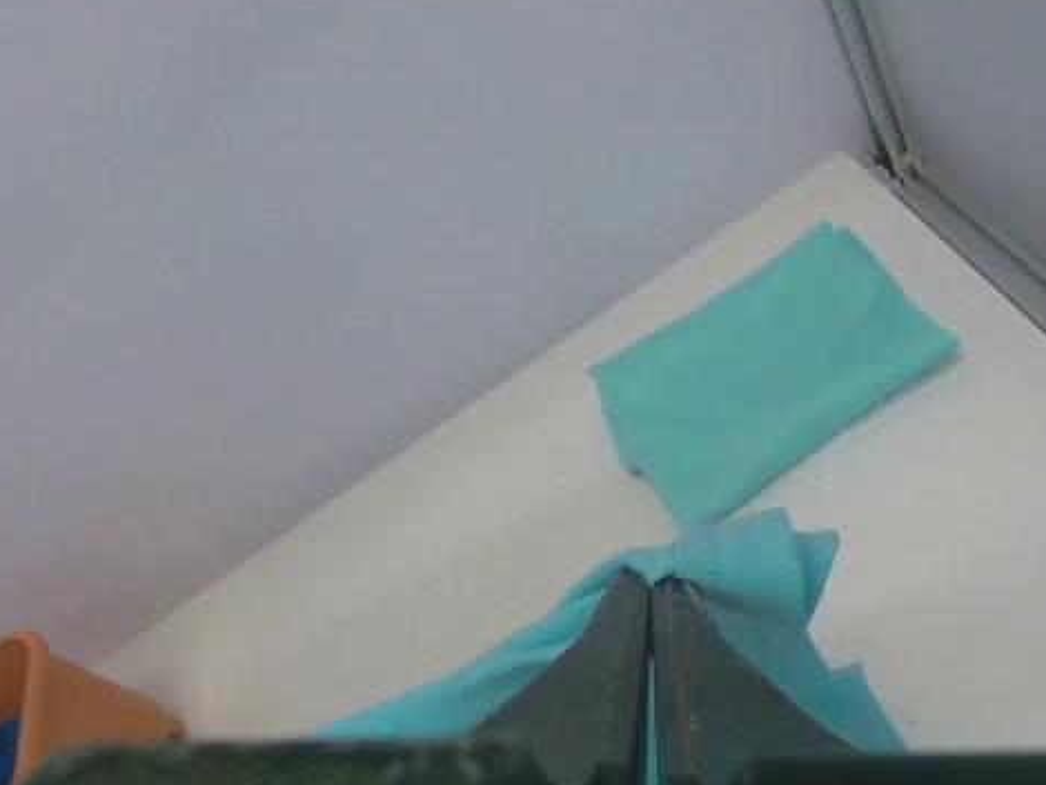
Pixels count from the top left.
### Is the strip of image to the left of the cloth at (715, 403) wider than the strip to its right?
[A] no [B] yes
[B] yes

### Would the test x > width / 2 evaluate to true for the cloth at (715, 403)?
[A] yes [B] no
[A] yes

